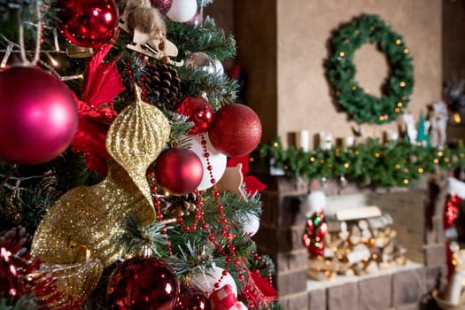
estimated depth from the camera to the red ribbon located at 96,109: 32 inches
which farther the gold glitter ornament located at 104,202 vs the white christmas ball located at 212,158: The white christmas ball
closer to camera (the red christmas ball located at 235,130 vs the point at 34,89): The point at 34,89
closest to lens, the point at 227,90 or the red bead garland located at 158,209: The red bead garland located at 158,209
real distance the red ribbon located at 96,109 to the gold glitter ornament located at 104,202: 5 inches
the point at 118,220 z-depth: 31 inches
